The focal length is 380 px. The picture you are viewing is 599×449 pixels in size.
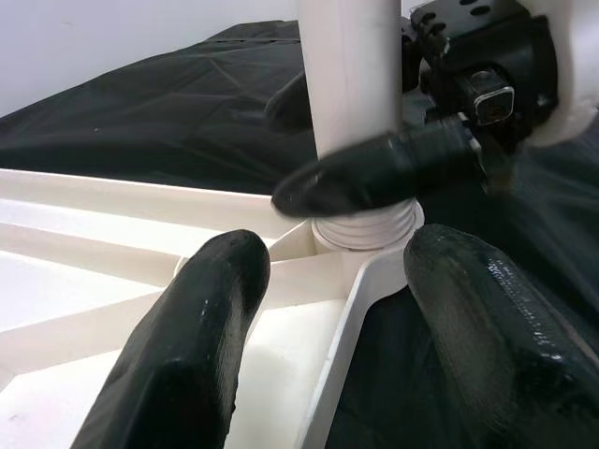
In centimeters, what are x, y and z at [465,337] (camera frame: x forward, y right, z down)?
(6.9, 2.9, 2.1)

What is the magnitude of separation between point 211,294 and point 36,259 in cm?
24.1

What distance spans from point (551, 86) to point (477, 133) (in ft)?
0.089

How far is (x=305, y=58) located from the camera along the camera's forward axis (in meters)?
0.140

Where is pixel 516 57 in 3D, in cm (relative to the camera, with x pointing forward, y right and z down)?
(11.7, 6.6, -5.1)

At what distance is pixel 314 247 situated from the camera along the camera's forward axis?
18.7 centimetres

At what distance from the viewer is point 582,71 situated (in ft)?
0.377

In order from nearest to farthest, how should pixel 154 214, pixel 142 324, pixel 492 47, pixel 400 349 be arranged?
pixel 142 324
pixel 492 47
pixel 400 349
pixel 154 214

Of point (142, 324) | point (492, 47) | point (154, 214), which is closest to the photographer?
point (142, 324)

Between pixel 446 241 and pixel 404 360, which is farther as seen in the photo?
pixel 404 360

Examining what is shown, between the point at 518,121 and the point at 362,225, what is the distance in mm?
66

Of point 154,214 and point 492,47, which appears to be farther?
point 154,214

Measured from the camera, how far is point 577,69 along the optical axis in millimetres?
115

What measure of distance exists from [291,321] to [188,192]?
9.2 cm

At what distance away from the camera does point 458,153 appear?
0.397 feet

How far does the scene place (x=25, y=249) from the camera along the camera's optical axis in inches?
9.82

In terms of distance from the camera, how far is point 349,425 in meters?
0.143

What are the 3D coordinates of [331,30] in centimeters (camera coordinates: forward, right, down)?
(12.6, 0.9, -6.3)

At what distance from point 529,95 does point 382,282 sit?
9.2cm

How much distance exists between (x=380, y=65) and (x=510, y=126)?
49mm

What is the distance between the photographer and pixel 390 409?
14.6 cm

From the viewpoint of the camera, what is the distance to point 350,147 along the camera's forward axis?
13.4 centimetres

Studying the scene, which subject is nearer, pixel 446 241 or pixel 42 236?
pixel 446 241
